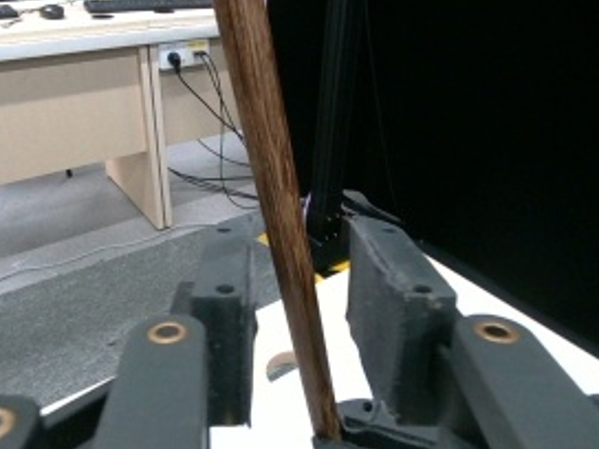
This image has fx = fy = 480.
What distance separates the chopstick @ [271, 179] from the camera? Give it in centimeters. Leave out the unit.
8.3
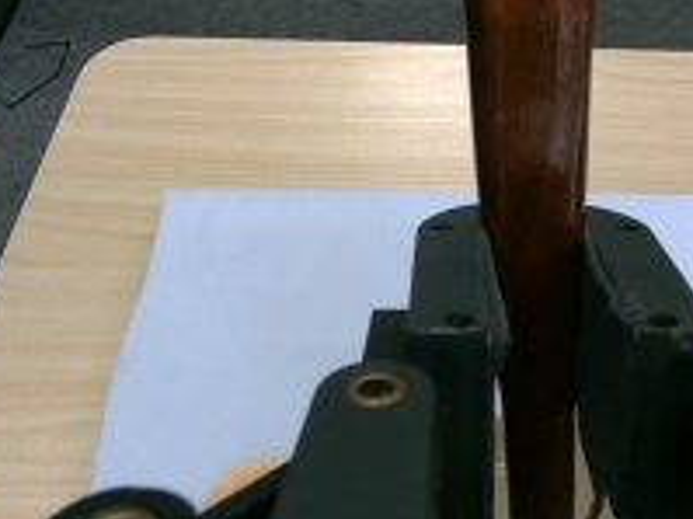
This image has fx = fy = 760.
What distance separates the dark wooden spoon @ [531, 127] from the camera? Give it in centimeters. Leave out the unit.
7.7
